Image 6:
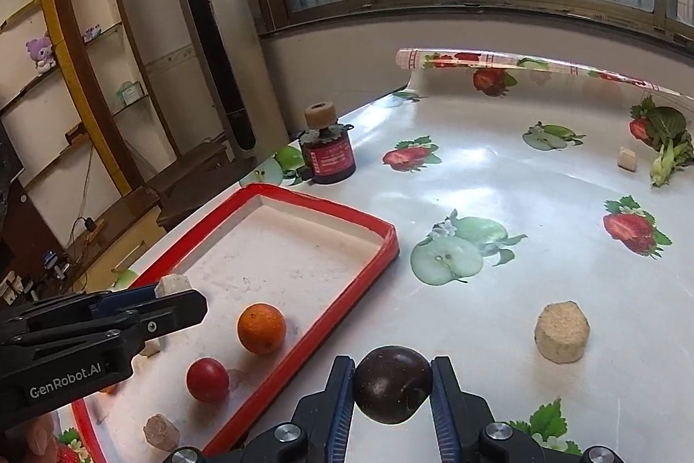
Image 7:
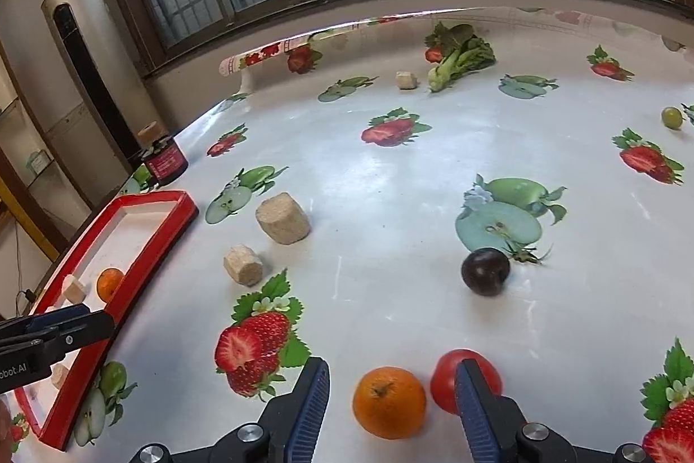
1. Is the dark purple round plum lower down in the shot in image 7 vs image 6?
no
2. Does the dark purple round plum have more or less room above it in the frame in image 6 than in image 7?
more
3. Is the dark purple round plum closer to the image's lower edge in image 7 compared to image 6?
no
